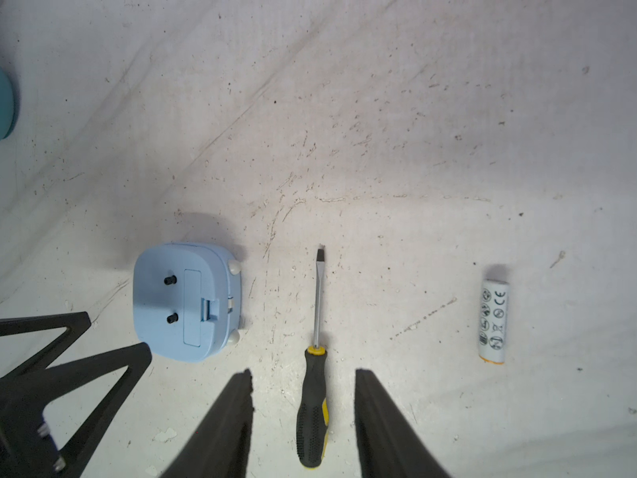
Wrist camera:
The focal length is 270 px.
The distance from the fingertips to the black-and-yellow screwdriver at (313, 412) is 5.2 in.
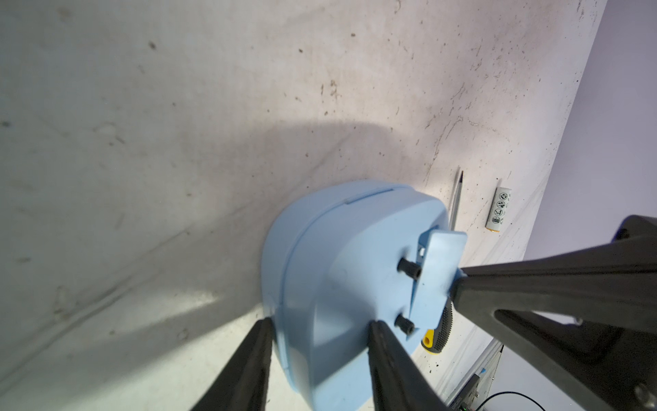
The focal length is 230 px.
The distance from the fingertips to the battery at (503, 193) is 10.8 in.
